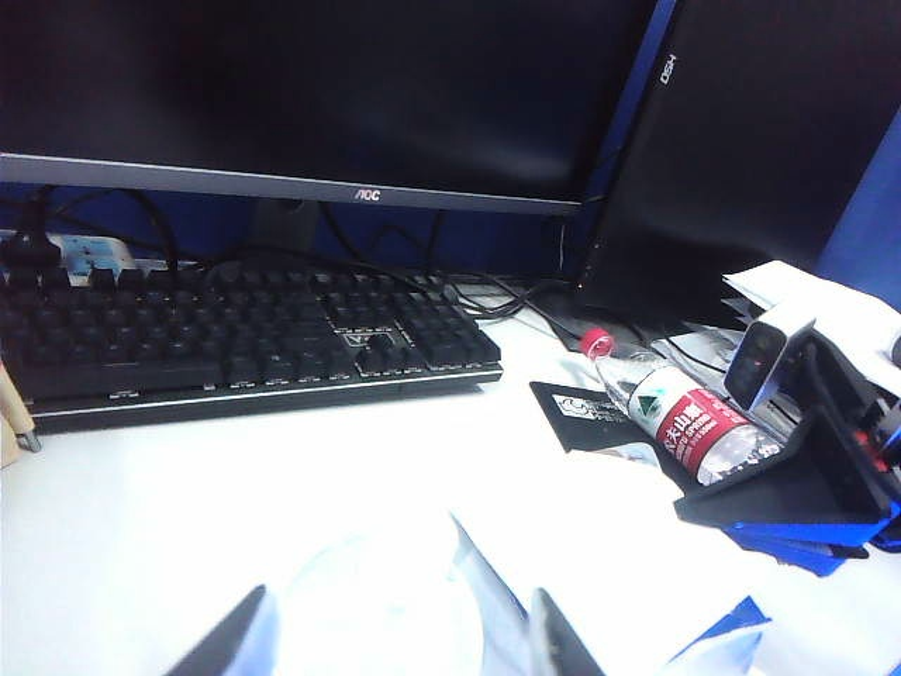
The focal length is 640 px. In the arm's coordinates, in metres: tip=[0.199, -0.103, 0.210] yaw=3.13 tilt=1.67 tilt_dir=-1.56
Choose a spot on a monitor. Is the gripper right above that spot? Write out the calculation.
Monitor: at (310, 100)
Going straight down, the gripper lands: below the image
Error right in the image: about -0.111 m
Error up in the image: about 0.411 m
Image right, in the arm's axes = (cos(yaw), sin(yaw)) = (cos(3.13), sin(3.13)) = (-1.000, 0.012)
Image up, in the arm's axes = (-sin(yaw), cos(yaw)) = (-0.012, -1.000)
Move = error right * image right + error up * image up = -0.111 * (-1.000, 0.012) + 0.411 * (-0.012, -1.000) = (0.106, -0.412) m
Target = tip + move = (0.199, -0.103) + (0.106, -0.412) = (0.305, -0.515) m
Distance to move = sqrt(0.106^2 + (-0.412)^2) = 0.425 m
Lined up (within 0.02 m)? 0.425 >= 0.02, so no
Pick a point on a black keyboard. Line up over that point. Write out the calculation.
Black keyboard: at (240, 340)
Going straight down, the gripper lands: below the image
Error right in the image: about -0.121 m
Error up in the image: about 0.344 m
Image right, in the arm's axes = (cos(yaw), sin(yaw)) = (cos(3.13), sin(3.13)) = (-1.000, 0.012)
Image up, in the arm's axes = (-sin(yaw), cos(yaw)) = (-0.012, -1.000)
Move = error right * image right + error up * image up = -0.121 * (-1.000, 0.012) + 0.344 * (-0.012, -1.000) = (0.117, -0.345) m
Target = tip + move = (0.199, -0.103) + (0.117, -0.345) = (0.316, -0.448) m
Distance to move = sqrt(0.117^2 + (-0.345)^2) = 0.364 m
Lined up already (within 0.02 m)? 0.364 >= 0.02, so no
